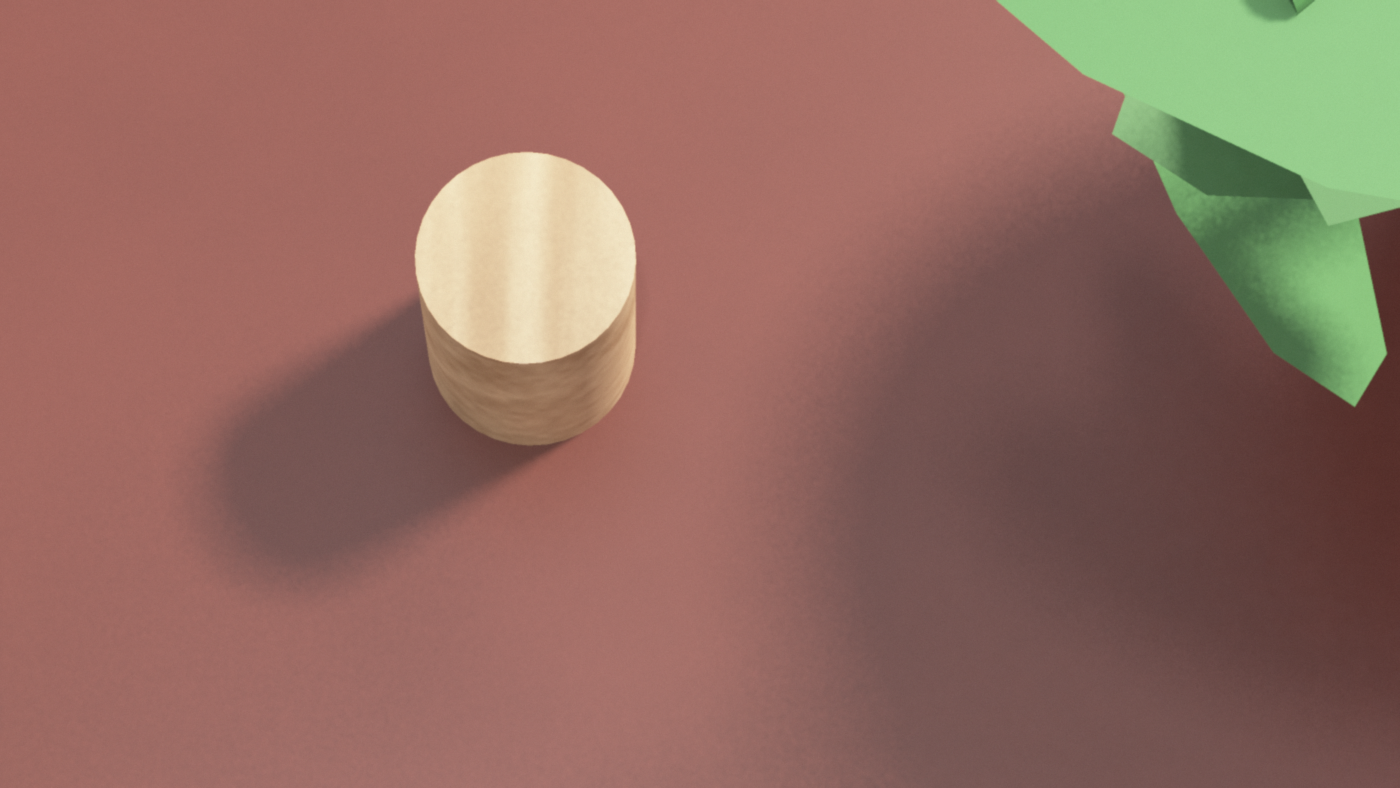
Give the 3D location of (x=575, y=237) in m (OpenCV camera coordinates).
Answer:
(-0.015, -0.019, 0.584)

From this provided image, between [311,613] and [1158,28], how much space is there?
1.106 ft

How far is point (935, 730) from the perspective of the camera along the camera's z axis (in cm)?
60.9

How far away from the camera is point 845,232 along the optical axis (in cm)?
62.6

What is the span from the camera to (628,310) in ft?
1.932

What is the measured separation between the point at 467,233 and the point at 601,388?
0.032 meters

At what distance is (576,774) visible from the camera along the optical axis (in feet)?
1.991

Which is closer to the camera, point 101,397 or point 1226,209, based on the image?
point 1226,209

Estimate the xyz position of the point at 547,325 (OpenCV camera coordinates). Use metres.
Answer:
(-0.018, -0.008, 0.581)

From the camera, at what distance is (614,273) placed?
0.583 meters

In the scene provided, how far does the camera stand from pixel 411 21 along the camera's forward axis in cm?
63.3

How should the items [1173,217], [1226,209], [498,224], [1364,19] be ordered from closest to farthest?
[1364,19]
[1226,209]
[498,224]
[1173,217]

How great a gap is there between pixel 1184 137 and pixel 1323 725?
0.286 m

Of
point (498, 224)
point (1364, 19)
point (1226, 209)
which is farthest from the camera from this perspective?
point (498, 224)

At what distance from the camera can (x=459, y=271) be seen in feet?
1.912

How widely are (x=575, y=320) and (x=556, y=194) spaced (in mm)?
16

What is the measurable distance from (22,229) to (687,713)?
0.352 feet

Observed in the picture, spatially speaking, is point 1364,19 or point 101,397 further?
point 101,397

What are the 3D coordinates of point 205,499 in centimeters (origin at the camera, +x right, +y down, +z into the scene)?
(-6.3, 1.3, 61.6)

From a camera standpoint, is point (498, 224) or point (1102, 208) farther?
point (1102, 208)

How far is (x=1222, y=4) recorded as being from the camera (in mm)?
288

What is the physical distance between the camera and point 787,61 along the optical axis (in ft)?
2.074

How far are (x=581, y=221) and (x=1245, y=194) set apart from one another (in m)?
0.257
